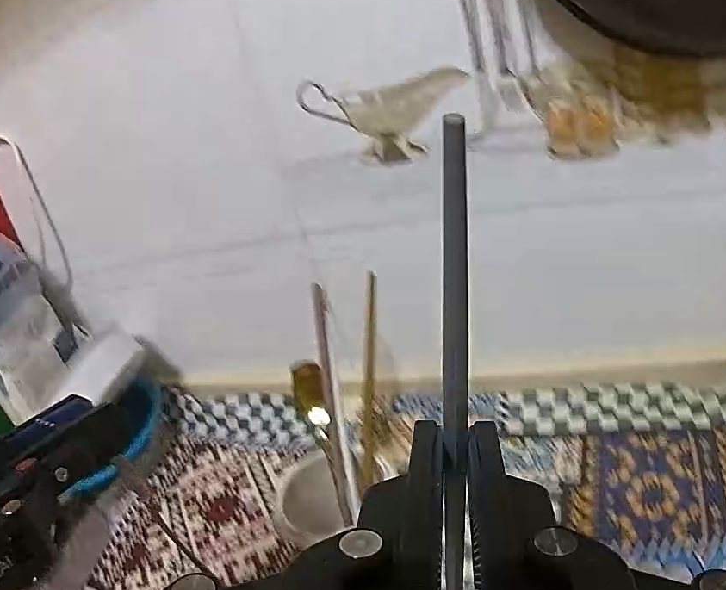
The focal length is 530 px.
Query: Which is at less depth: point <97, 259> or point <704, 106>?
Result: point <704, 106>
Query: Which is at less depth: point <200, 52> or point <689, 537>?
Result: point <689, 537>
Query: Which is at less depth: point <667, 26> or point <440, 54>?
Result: point <667, 26>
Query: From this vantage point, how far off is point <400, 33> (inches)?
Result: 13.9 inches
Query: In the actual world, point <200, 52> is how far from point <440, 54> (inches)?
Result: 8.0 inches
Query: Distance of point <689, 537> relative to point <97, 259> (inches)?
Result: 25.7 inches
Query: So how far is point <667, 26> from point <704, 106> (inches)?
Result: 3.4 inches
